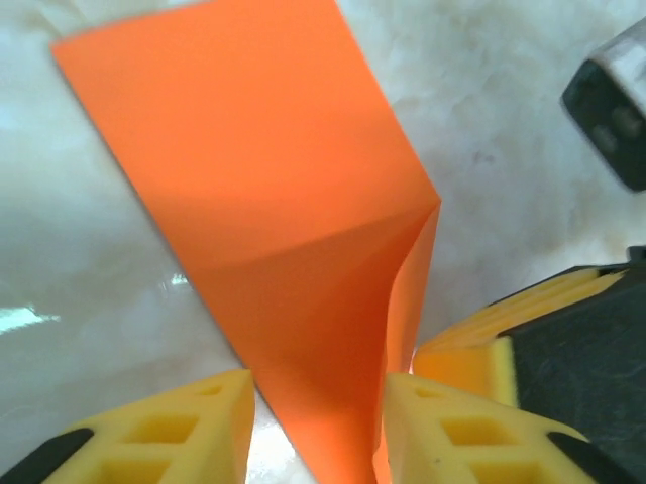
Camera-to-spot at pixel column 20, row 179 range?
4.3 inches

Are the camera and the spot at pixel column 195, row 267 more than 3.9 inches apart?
yes

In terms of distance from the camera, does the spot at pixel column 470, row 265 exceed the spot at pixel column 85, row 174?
yes

